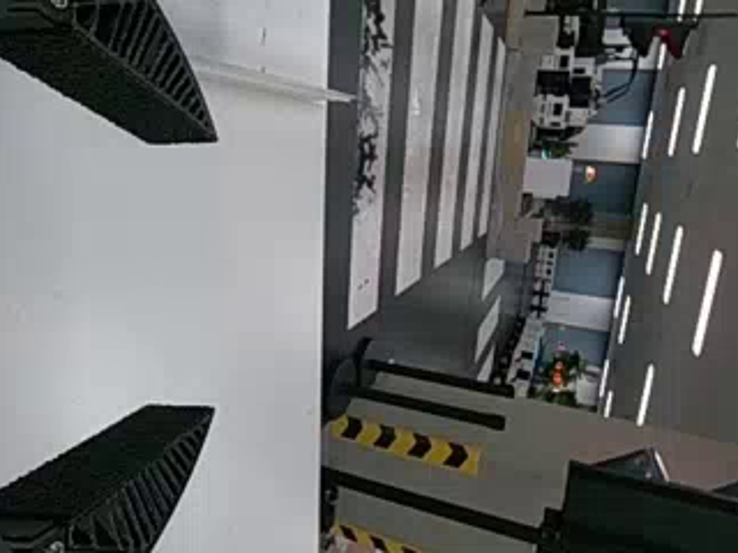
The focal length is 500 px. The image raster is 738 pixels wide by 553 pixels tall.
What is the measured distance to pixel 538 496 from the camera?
232.6 cm

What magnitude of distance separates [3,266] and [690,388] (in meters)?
6.98

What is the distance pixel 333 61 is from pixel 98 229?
6.511 ft

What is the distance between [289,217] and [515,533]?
143.1 cm

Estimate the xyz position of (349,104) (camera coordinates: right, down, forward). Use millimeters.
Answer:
(-90, -811, 2358)

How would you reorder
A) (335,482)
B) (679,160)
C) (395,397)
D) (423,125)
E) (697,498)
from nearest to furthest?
1. (697,498)
2. (335,482)
3. (395,397)
4. (423,125)
5. (679,160)

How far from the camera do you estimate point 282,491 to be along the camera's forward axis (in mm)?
682

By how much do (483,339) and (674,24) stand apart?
185.76 inches

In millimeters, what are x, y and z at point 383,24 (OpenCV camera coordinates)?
(79, -1301, 2554)

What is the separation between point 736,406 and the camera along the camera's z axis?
4.31 m

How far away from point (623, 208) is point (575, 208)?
50.22 inches

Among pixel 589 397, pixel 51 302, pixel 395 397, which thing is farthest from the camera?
pixel 589 397

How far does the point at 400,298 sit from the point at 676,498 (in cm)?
221.6

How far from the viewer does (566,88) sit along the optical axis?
826.4 centimetres

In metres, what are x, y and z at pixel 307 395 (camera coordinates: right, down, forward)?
(-0.085, 0.168, 0.711)

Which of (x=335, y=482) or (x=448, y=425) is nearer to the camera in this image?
(x=335, y=482)

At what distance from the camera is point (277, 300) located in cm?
60.5

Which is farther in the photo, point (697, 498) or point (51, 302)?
point (697, 498)

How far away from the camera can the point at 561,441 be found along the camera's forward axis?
264.0 cm

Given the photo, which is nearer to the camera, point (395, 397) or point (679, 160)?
point (395, 397)

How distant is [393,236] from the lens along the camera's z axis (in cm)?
318.1

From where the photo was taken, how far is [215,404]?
20.69 inches

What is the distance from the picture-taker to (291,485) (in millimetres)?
707
